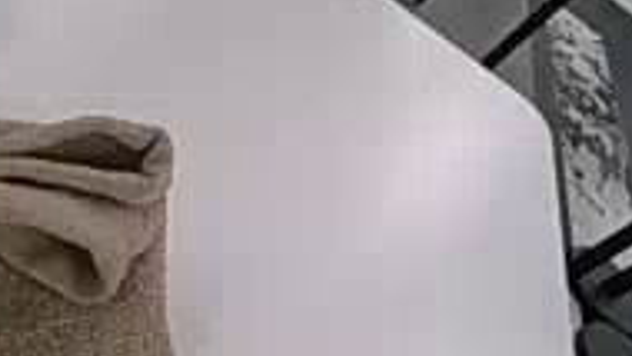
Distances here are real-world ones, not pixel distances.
(1) what is distance between point column 603, row 21 and point column 474, row 277
Solution: 4.324 m
(2) how much further is point column 603, row 21 than point column 390, row 121 from the cam
Solution: 3.873 m
(3) What depth does the camera see point column 154, row 354 at?
Solution: 0.305 m
(4) Between point column 620, row 347 and point column 350, row 267, what's closest to the camera?
Solution: point column 350, row 267
(5) closer one? point column 474, row 277 / point column 630, row 317
Solution: point column 474, row 277
